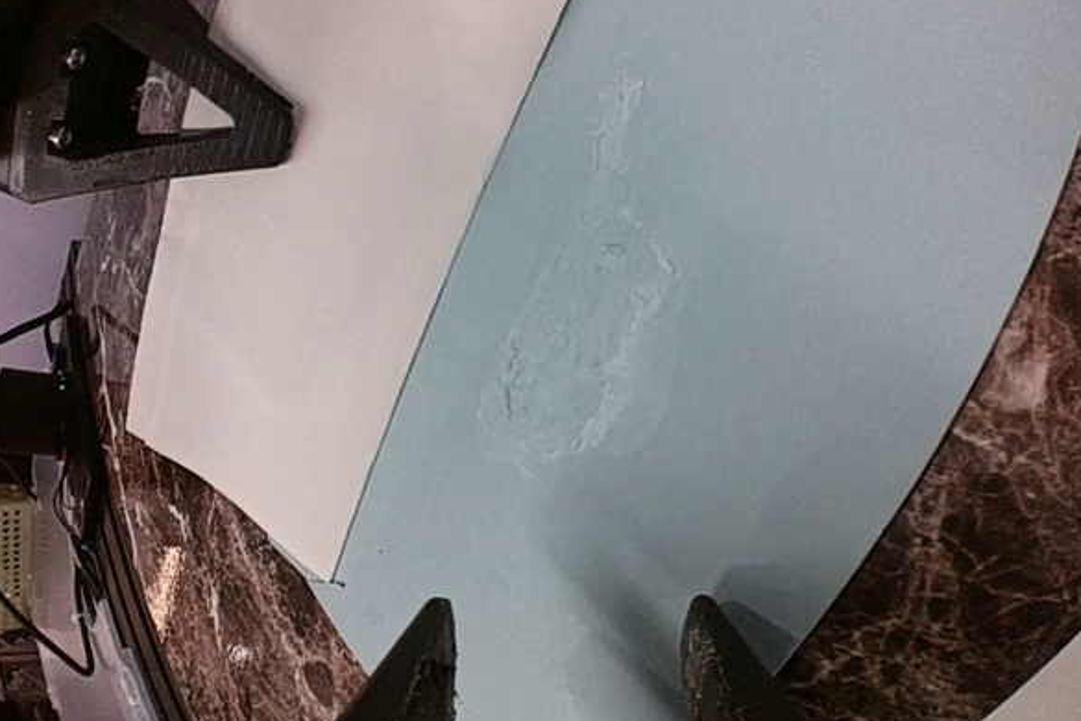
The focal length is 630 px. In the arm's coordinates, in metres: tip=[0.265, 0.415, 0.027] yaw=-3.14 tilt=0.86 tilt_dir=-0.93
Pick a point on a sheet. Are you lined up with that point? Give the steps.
Sheet: at (771, 196)
Where the gripper would land if lowered straight down: (615, 607)
Error right in the picture ≈ 0.032 m
Error up in the picture ≈ 0.070 m
Picture right, in the arm's axes = (cos(yaw), sin(yaw)) = (cos(-3.14), sin(-3.14)) = (-1.000, -0.002)
Picture up, in the arm's axes = (-sin(yaw), cos(yaw)) = (0.002, -1.000)
Move = error right × picture right + error up × picture up = 0.032 × (-1.000, -0.002) + 0.070 × (0.002, -1.000) = (-0.032, -0.070) m
Goal = tip + move = (0.265, 0.415) + (-0.032, -0.070) = (0.233, 0.345) m
Distance to move = √((-0.032)² + (-0.070)²) = 0.077 m
Lined up (within 0.02 m)? 0.077 ≥ 0.02, so no
